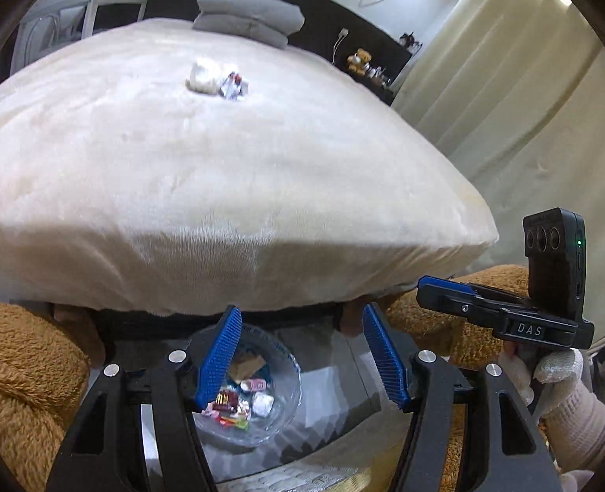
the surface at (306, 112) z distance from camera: 0.356m
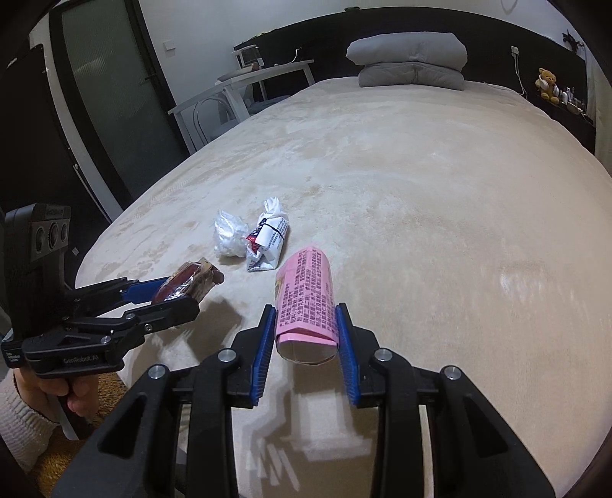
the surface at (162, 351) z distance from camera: 0.216m
